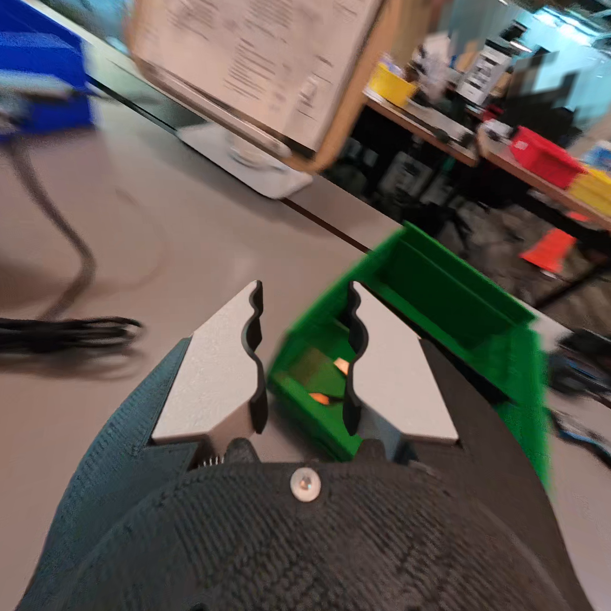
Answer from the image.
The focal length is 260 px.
Query: What depth does the camera see the green plastic bin at (446, 297) at? Reply in plain English.
Result: Approximately 38.4 cm.
Query: Guess how far the surface at (44, 351) is from the lens. Reply in plain English.
Result: Around 21.4 cm.
Query: What distance separates the surface at (544, 172) from the camera? Reply in plain English.
Result: Maybe 127.8 cm.
